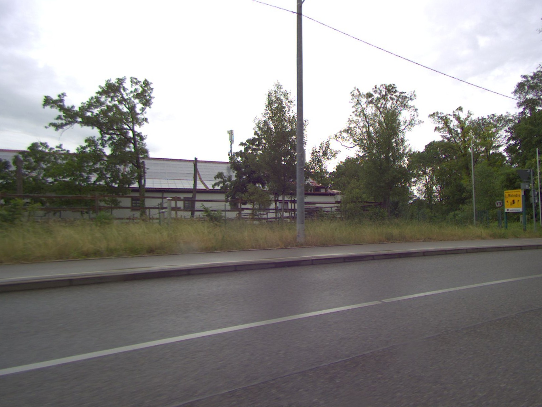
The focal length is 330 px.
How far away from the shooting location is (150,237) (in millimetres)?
10243

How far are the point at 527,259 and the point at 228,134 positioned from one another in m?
61.6

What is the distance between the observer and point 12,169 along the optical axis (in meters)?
35.7

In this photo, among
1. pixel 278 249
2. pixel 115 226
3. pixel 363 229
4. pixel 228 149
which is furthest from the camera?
pixel 228 149

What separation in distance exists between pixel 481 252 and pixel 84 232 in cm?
1215

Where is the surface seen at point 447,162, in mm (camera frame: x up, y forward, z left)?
(8485, 70916, -38548)

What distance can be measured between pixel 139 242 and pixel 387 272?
6.98 meters

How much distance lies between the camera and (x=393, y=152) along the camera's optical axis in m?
22.2

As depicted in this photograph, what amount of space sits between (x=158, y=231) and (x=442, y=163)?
75499 mm

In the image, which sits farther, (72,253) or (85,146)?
(85,146)

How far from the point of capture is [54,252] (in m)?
8.68

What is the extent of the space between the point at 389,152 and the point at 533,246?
35.8 ft

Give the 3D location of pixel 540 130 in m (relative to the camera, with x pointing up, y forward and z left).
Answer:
(7.80, 35.62, -29.79)

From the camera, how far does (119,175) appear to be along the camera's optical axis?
126ft

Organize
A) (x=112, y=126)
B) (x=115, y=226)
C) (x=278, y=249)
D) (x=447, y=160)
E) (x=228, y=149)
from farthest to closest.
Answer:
(x=447, y=160)
(x=228, y=149)
(x=112, y=126)
(x=115, y=226)
(x=278, y=249)

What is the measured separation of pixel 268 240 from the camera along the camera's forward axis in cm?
1156

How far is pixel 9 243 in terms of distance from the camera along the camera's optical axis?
8655mm

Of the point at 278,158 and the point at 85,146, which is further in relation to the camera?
the point at 85,146

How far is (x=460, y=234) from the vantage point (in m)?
15.6

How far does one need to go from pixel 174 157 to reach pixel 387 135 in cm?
4929

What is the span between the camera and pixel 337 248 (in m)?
10.5

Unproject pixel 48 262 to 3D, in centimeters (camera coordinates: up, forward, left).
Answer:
(-130, 786, 508)

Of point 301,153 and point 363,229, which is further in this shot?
point 363,229
